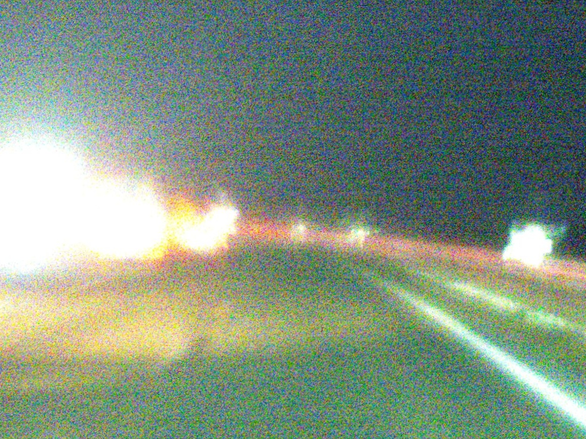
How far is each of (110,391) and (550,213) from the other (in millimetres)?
10874

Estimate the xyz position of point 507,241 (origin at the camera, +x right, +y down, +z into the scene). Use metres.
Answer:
(3.03, 0.32, 25.85)

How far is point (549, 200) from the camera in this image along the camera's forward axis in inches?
1001

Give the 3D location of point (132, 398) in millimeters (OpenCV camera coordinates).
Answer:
(-1393, 1543, 15886)

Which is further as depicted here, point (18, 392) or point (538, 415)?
point (18, 392)

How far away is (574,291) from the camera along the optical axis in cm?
2546

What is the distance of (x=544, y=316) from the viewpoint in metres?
26.3

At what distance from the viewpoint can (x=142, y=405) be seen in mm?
15323

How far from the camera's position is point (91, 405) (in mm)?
15309

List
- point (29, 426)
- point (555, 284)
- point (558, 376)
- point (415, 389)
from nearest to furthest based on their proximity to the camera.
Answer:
1. point (29, 426)
2. point (415, 389)
3. point (558, 376)
4. point (555, 284)

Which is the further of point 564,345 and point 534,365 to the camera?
point 564,345

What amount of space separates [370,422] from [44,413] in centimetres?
253

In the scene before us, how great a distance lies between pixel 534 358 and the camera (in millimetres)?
19924

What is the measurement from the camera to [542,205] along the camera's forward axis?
25.5 meters

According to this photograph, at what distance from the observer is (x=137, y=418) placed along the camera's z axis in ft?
46.0

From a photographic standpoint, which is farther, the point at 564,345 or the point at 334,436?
the point at 564,345

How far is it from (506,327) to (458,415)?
1205cm

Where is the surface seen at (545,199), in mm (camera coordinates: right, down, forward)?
(3534, -284, 25603)

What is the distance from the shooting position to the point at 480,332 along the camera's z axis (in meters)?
25.1

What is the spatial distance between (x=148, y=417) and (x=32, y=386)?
113 inches

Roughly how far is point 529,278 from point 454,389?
943cm

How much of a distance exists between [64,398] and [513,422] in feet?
12.8

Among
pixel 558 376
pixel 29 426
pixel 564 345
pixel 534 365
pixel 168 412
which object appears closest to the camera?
pixel 29 426
